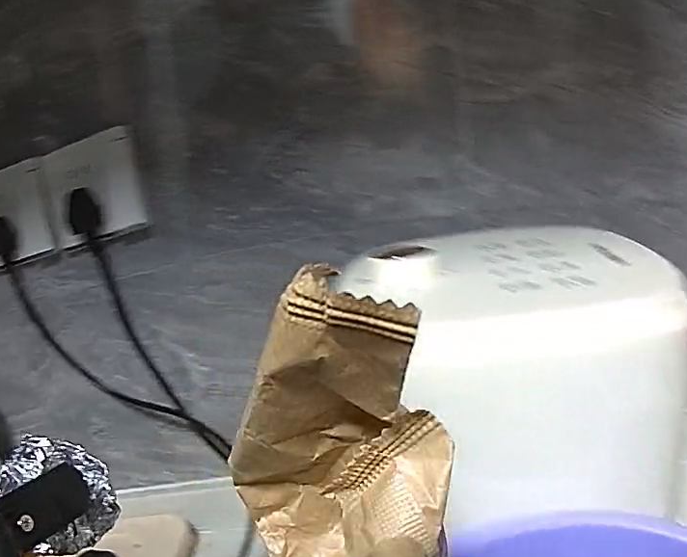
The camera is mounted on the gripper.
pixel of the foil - (49, 456)
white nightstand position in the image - not found
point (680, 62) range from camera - 41.6 cm
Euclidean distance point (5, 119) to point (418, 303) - 40.8 cm
